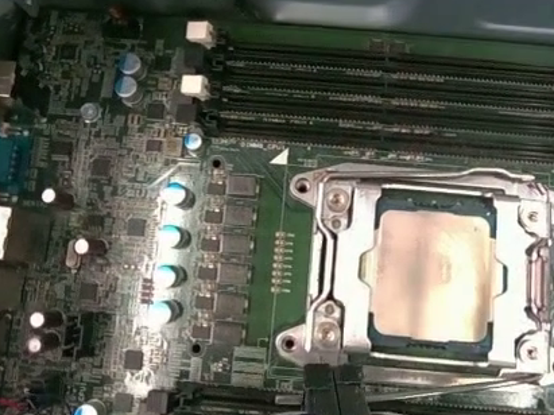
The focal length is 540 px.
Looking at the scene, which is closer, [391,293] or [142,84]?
[391,293]

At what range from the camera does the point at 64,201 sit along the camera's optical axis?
0.625ft

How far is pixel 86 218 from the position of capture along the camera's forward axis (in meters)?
0.196

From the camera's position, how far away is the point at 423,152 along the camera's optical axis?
0.193 meters

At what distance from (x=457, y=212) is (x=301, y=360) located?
0.075 meters

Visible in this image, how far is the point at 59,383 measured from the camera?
0.190 meters

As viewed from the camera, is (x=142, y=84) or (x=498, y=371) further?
(x=142, y=84)

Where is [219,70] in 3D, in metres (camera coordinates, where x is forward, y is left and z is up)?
(0.189, 0.021, 0.049)

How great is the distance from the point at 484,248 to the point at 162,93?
0.129 metres

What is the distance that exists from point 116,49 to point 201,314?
105mm

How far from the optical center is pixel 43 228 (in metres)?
0.193

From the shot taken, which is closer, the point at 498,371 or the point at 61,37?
the point at 498,371

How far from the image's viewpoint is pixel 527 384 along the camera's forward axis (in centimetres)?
18.2

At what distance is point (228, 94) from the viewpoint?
19.5 centimetres

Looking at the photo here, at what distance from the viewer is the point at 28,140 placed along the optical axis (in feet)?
0.658

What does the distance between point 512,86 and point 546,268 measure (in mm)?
67

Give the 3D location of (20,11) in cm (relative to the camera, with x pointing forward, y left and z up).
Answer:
(20.7, 9.9, 7.6)

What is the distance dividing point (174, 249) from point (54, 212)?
0.153 ft

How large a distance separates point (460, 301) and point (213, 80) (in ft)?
0.375

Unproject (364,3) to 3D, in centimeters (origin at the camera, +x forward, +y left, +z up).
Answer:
(19.2, -3.2, 7.5)

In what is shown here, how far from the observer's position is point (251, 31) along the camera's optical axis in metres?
0.201
